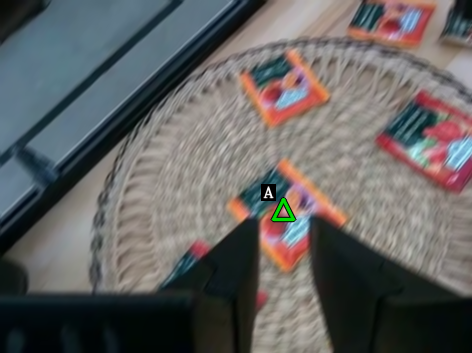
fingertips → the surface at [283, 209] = 155 mm
